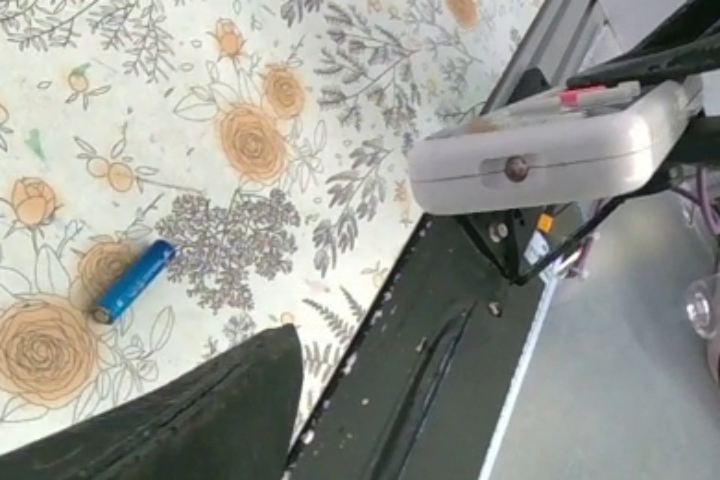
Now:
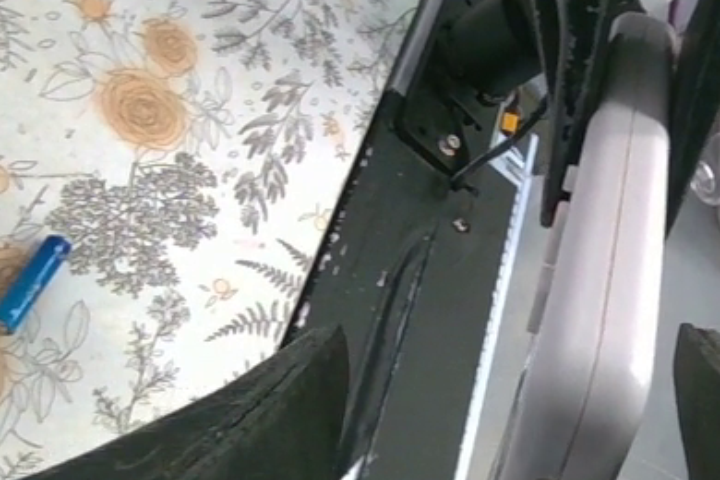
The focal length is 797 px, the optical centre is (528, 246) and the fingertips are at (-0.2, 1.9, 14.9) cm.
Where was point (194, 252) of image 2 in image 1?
[271, 282]
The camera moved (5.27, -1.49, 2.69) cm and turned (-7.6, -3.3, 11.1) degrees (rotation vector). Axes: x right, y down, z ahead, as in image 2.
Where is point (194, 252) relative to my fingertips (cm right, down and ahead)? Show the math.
Match in image 1: (271, 282)
Lens distortion: small
Without the rotation = (271, 282) rotated by (7.6, 3.3, -11.1) degrees = (322, 221)
Disparity in x = 322 - 194 = 128 px
Pixels from centre = 322 - 528 = -206 px
Depth = (focal length × move right - pixels from centre × move ahead) / disparity = (797 × 5.27 - (-206) × 2.69) / 128 = (4200.19 - (-554.14)) / 128 = 4754.33 / 128 = 37.1 cm
Right of the camera = (x - centre x) × depth / focal length = (194 - 528) × 37.1 / 797 = -15.5 cm
Down from the camera = (y - centre y) × depth / focal length = (252 - 246) × 37.1 / 797 = 0.3 cm
Offset = (right, down, depth) - fingertips = (-15.5, 0.3, 37.1) - (-0.2, 1.9, 14.9) = (-15.3, -1.6, 22.2) cm
Between the fingers? no
